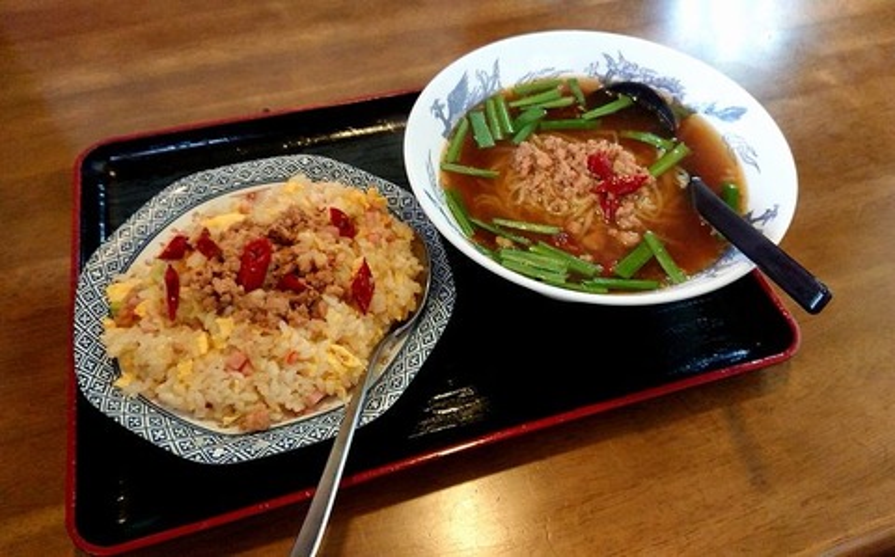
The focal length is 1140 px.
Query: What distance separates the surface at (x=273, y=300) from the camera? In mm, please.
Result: About 602 mm from the camera.
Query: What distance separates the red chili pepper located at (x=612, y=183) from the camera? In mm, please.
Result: About 670 mm from the camera.
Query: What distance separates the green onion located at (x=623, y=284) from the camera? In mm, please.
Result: About 623 mm from the camera.
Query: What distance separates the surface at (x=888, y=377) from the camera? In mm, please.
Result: About 641 mm from the camera.
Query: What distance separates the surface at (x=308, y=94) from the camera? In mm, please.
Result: About 790 mm from the camera.
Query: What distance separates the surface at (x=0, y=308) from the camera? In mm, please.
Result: About 647 mm from the camera.
